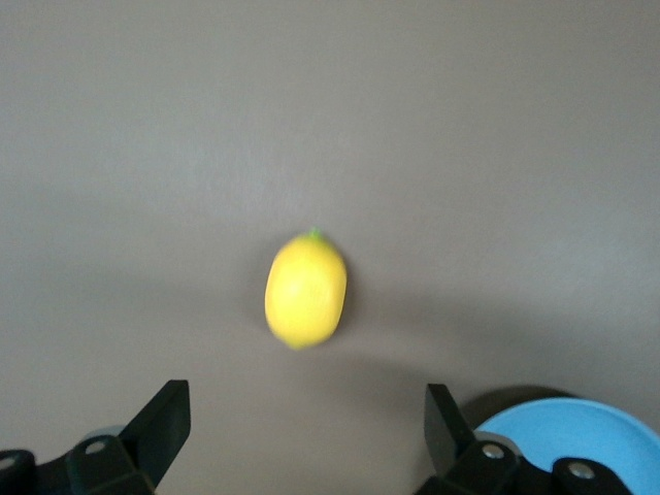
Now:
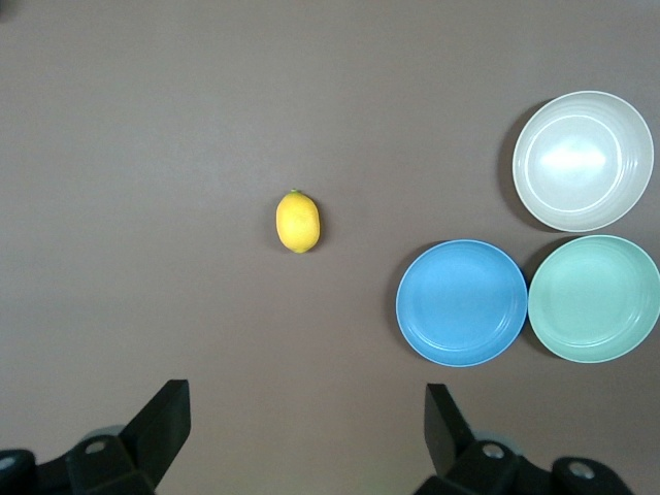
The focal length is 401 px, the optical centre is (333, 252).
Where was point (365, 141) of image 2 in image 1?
[460, 184]
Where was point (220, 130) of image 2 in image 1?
[222, 99]
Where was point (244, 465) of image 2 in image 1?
out of view
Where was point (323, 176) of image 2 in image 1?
[372, 223]
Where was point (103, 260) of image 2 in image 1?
out of view
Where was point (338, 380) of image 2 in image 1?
out of view
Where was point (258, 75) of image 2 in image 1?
[311, 28]
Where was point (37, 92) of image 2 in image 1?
out of view
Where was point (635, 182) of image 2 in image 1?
out of view
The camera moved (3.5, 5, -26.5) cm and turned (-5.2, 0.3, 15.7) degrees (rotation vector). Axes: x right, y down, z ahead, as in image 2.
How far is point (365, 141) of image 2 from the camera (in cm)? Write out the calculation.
In image 1: (460, 184)
Lens distortion: small
Corrected for the turn = (460, 184) rotated by (5.2, -0.3, -15.7) degrees = (432, 114)
Disparity in x = 432 - 365 = 67 px
Pixels from centre = 432 - 333 = 99 px
Depth = (focal length × move right - pixels from centre × move ahead) / disparity = (401 × 3.5 - 99 × (-26.5)) / 67 = (1403.5 - (-2623.5)) / 67 = 4027 / 67 = 60.1 cm
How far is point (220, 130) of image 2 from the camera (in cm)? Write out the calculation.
In image 1: (222, 99)
Lens distortion: small
Corrected for the turn = (222, 99) rotated by (5.2, -0.3, -15.7) degrees = (172, 94)
Disparity in x = 172 - 220 = -48 px
Pixels from centre = 172 - 333 = -161 px
Depth = (focal length × move right - pixels from centre × move ahead) / disparity = (401 × 3.5 - (-161) × (-26.5)) / (-48) = (1403.5 - 4266.5) / (-48) = -2863 / (-48) = 59.6 cm
